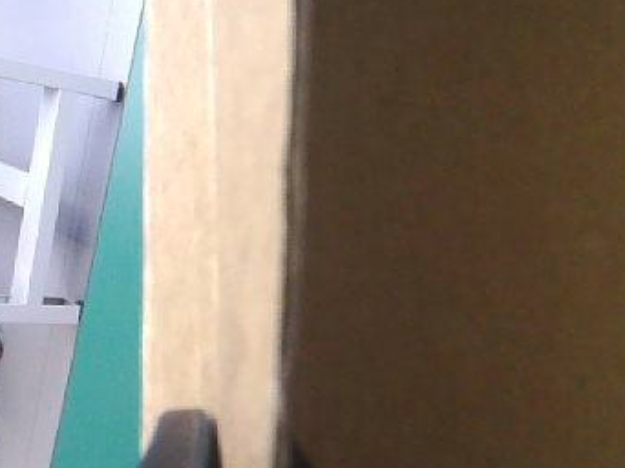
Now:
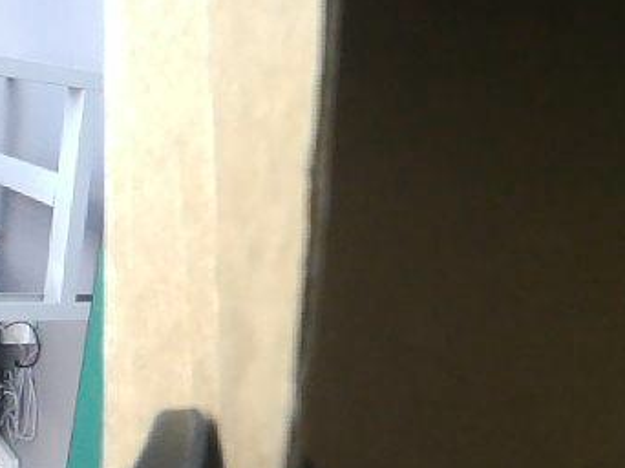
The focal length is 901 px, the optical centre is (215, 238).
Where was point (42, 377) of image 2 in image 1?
[2, 380]
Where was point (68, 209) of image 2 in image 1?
[39, 210]
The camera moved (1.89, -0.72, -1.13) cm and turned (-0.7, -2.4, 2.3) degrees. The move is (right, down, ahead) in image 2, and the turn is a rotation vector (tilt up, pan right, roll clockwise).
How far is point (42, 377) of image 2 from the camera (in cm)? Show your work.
Match in image 1: (2, 380)
Lens distortion: small
With the camera's turn undone = (2, 380) rotated by (0.7, 2.4, -2.3) degrees = (47, 375)
Parallax in x = 47 - 42 = 5 px, too small to triangulate
Depth ≈ 231.2 cm
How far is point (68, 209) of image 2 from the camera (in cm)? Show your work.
Match in image 1: (39, 210)
Lens distortion: small
With the camera's turn undone = (39, 210) rotated by (0.7, 2.4, -2.3) degrees = (77, 206)
Parallax in x = 77 - 68 = 9 px, too small to triangulate
Depth ≈ 171.8 cm
